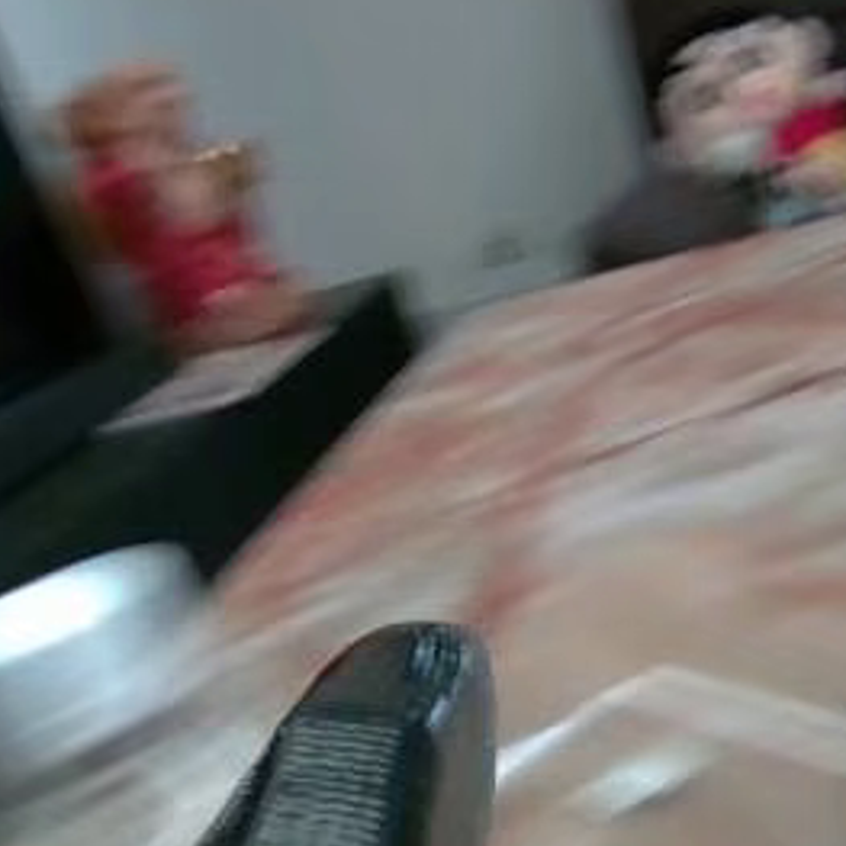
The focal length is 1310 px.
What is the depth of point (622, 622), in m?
0.443
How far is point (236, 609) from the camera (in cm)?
56.1
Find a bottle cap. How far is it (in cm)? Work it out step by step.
Location: (40, 651)
Opposite edges: (14, 588), (96, 752)
Apparent size = √((96 - 14)² + (752 - 588)²) = 183 px
True size ≈ 2.4 cm
Depth = focal length · true size / apparent size = 1310 · 2.4 / 183 = 17.2 cm
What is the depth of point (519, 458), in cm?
63.2
